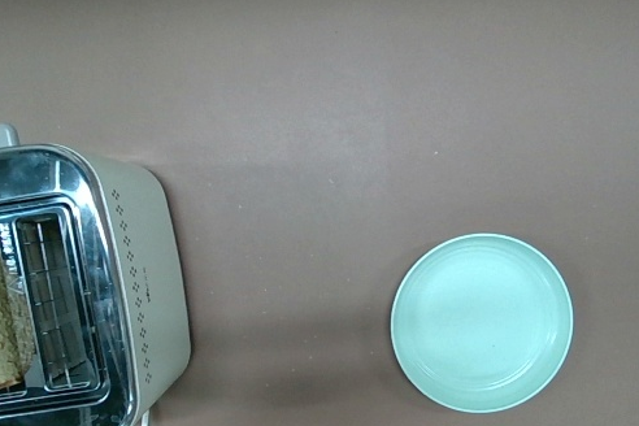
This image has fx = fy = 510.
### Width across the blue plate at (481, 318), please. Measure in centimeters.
roughly 19.9 centimeters

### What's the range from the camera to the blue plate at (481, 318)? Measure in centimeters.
roughly 56.4 centimeters

